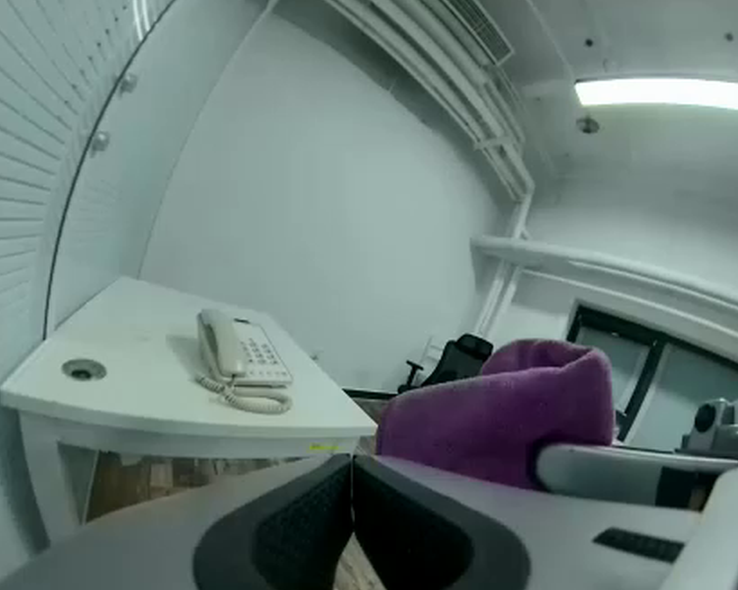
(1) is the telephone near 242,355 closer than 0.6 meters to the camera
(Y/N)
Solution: Y
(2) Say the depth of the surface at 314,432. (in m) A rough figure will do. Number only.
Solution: 0.42
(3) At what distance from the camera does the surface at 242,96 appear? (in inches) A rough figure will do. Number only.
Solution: 51
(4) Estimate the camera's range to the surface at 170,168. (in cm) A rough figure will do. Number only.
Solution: 110
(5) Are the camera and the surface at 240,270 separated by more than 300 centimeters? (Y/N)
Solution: N
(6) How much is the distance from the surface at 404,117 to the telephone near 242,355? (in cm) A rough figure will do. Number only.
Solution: 228
